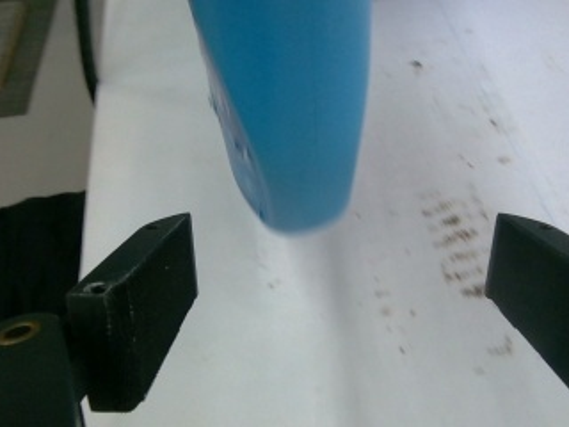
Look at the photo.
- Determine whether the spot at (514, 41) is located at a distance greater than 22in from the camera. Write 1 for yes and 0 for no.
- 0
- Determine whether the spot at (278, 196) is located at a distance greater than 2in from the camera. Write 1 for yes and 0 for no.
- 1
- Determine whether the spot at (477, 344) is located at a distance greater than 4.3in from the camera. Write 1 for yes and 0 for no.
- 1
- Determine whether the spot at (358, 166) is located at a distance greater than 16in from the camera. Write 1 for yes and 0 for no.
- 0
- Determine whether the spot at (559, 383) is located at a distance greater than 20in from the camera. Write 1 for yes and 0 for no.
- 0
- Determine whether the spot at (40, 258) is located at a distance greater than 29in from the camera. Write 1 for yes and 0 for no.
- 0
